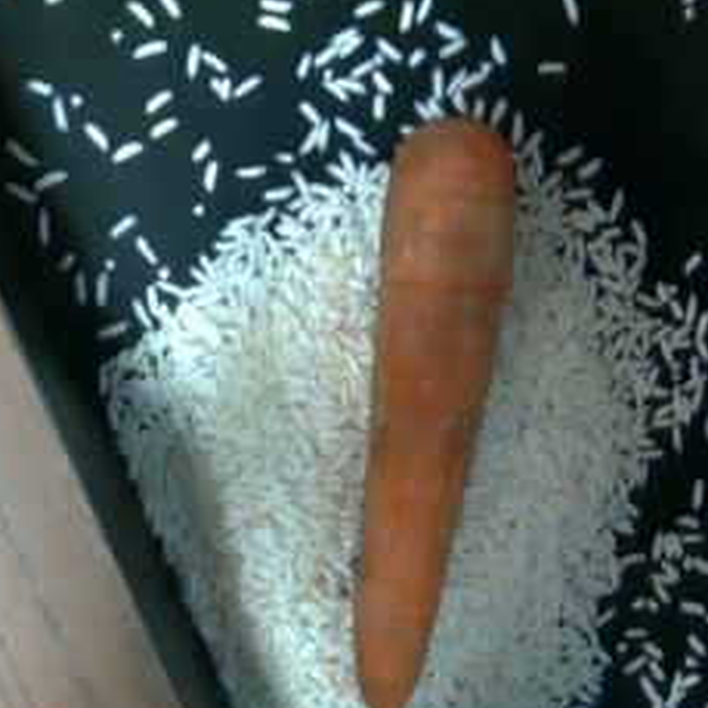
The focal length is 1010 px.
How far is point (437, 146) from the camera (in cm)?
20.2
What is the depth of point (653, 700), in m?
0.248
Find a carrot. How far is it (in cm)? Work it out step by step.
Pixel: (452, 193)
Edge pixels: (415, 683), (456, 122)
Apparent size = sqrt((456 - 415)**2 + (683 - 122)**2) = 562 px
Physical size ~ 12.0 cm
Distance = focal length * physical size / apparent size = 1010 * 12.0 / 562 = 21.6 cm
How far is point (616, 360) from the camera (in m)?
0.235
